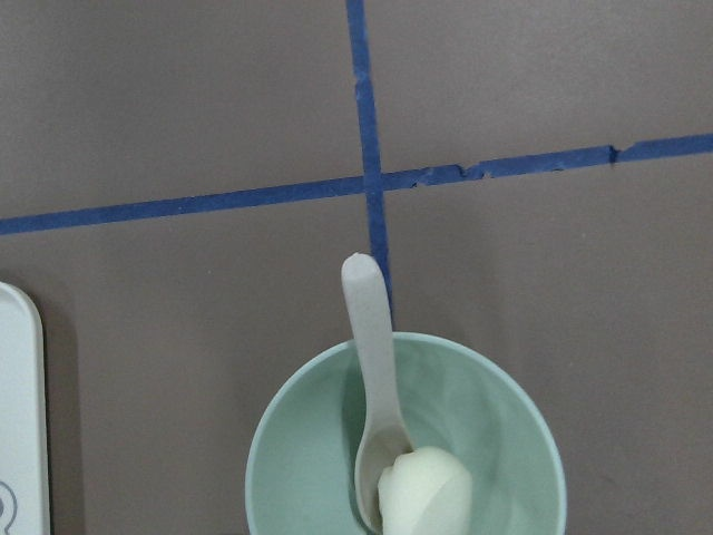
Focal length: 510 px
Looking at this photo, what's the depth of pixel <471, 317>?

~0.27 m

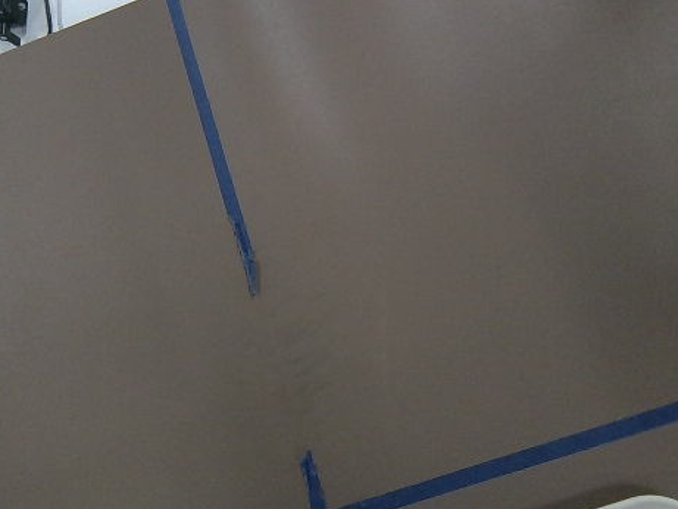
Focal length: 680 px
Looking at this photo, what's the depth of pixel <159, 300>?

~0.46 m

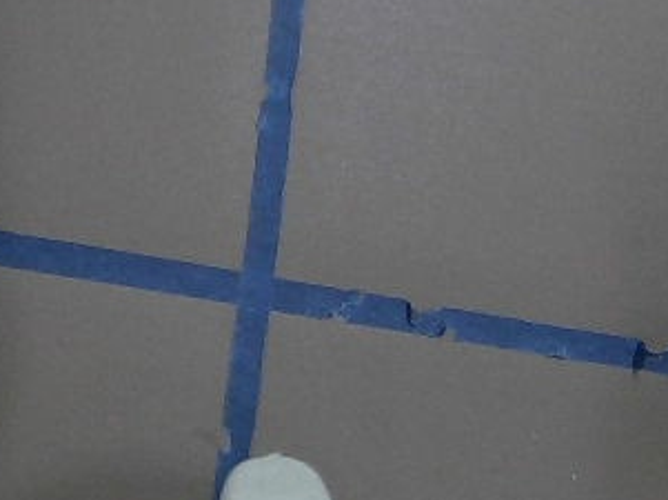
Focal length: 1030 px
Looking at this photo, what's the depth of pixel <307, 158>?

~0.31 m

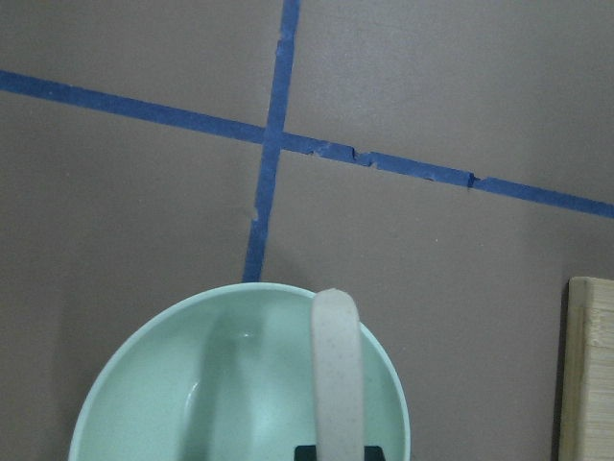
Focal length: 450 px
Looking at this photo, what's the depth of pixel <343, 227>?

~0.25 m

